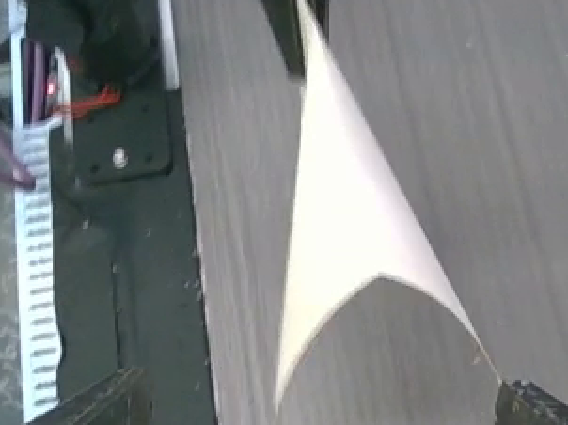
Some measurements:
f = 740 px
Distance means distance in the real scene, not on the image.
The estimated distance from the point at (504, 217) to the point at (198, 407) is 24.3cm.
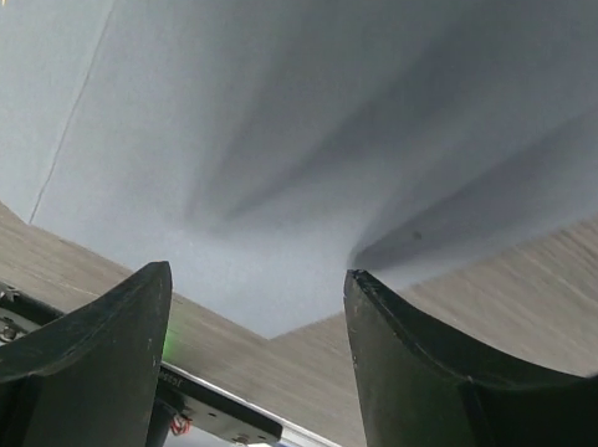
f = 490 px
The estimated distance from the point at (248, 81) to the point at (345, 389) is 18.5cm.
